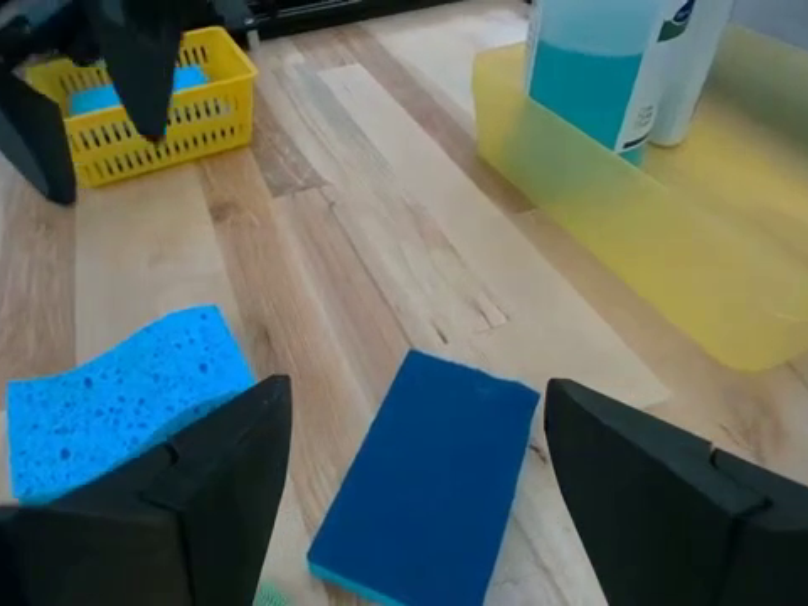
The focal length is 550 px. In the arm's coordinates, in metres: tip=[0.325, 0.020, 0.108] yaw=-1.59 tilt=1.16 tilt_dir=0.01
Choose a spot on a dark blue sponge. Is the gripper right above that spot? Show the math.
Dark blue sponge: pixel (408, 539)
Where the gripper would land: (425, 590)
Offset right in the picture: about -0.005 m
Offset up in the picture: about 0.017 m
Picture right, in the arm's axes = (cos(yaw), sin(yaw)) = (cos(-1.59), sin(-1.59)) = (-0.019, -1.000)
Picture up, in the arm's axes = (-sin(yaw), cos(yaw)) = (1.000, -0.019)
Move = offset right * picture right + offset up * picture up = -0.005 * (-0.019, -1.000) + 0.017 * (1.000, -0.019) = (0.017, 0.005) m
New position = tip + move = (0.325, 0.020) + (0.017, 0.005) = (0.342, 0.025) m
Length of the move = sqrt(0.017^2 + 0.005^2) = 0.018 m
Lined up (within 0.02 m)? 0.018 < 0.02, so yes
